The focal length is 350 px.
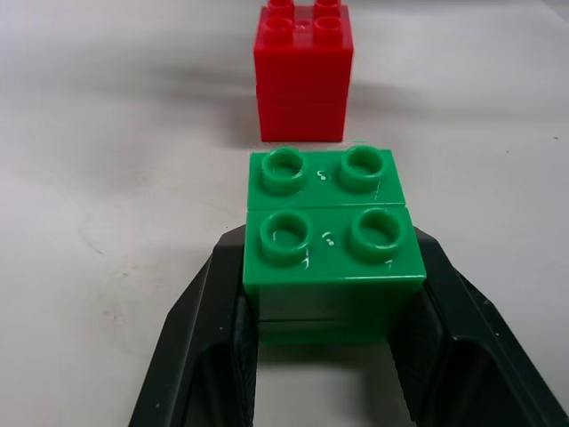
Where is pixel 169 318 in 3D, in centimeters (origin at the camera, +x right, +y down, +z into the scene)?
(-2.1, 1.9, 6.3)

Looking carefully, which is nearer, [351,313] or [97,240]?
[351,313]

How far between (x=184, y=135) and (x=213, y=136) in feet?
0.040

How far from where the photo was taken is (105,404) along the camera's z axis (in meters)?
0.081

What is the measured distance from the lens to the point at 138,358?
86mm

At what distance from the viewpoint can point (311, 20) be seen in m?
0.120

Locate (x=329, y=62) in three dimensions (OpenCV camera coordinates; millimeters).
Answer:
(14, -47, 110)

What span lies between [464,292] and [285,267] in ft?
0.110

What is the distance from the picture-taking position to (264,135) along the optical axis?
0.134 m

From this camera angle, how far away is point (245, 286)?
0.065 meters

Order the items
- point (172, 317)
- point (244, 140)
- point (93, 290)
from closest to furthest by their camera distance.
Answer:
point (172, 317), point (93, 290), point (244, 140)

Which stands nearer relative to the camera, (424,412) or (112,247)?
(424,412)

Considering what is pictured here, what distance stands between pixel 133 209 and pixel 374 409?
0.305ft

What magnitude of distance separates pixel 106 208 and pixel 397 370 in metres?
0.102

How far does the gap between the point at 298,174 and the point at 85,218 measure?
0.263 feet

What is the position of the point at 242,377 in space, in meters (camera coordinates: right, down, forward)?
(-0.008, 0.030, 0.063)

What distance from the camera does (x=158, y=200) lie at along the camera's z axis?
0.394 feet

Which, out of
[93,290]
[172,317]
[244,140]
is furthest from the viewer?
[244,140]

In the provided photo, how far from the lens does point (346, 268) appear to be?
2.59 inches

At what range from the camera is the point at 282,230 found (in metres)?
0.071

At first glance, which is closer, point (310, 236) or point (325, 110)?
point (310, 236)

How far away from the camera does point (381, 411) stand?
0.245ft

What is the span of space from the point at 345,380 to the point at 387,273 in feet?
0.099
